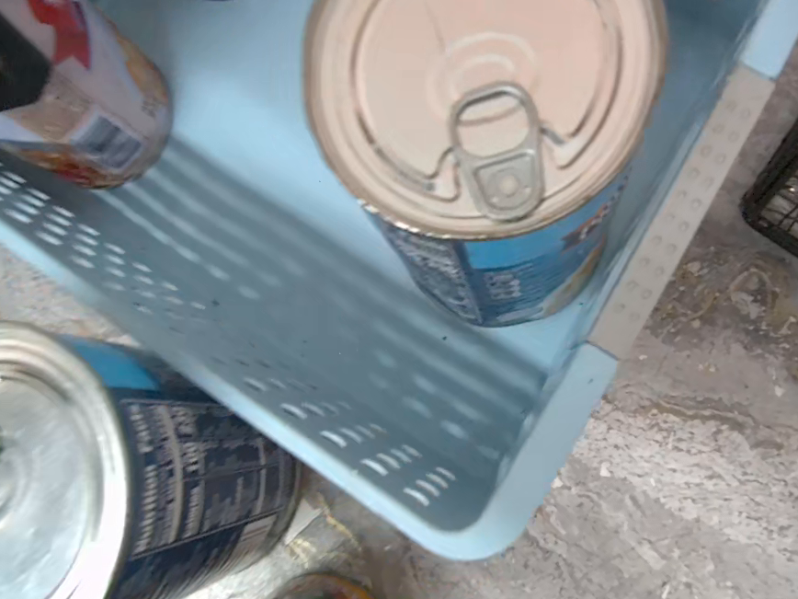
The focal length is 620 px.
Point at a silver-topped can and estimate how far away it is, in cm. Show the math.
Pixel: (487, 28)
Edge pixels: (307, 30), (638, 144)
Apparent span = sqrt((638 - 307)^2 + (144 - 30)^2) = 350 px
Physical span: about 8.5 cm
Depth = focal length * physical span / apparent span = 620 * 8.5 / 350 = 15.1 cm
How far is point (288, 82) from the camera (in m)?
0.279
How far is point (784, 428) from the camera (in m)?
0.230
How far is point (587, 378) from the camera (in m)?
0.162
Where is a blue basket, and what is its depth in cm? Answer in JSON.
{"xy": [230, 255], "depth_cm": 27.3}
